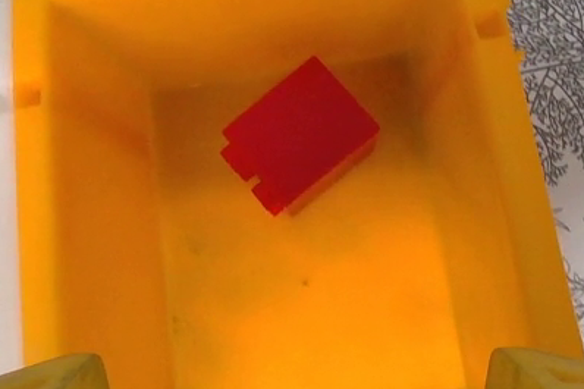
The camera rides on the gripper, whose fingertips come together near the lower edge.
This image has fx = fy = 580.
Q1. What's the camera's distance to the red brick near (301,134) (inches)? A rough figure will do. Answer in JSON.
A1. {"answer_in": 7}

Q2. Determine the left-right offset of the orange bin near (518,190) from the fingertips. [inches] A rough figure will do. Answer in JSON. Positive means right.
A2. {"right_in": 2}

